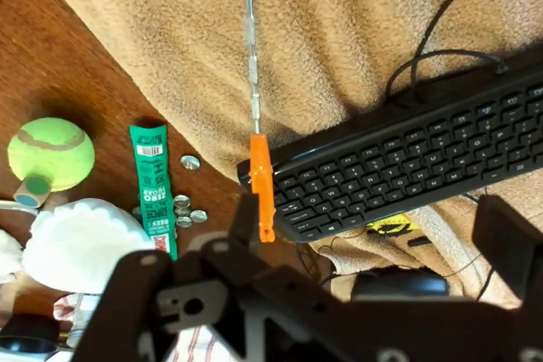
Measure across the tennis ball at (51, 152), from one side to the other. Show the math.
Real size: about 5.0 cm
Edge pixels: (43, 176), (64, 119)
Size in the image = sqrt((64 - 43)^2 + (176 - 119)^2) = 61 px
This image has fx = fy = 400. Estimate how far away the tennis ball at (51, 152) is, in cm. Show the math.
Depth = focal length * real size / size in the image = 400 * 5.0 / 61 = 32.8 cm
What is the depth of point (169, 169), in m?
0.410
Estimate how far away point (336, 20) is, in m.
0.284
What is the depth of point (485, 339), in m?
0.084
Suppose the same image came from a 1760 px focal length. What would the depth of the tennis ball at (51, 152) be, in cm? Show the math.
Depth = focal length * real size / size in the image = 1760 * 5.0 / 61 = 144.3 cm
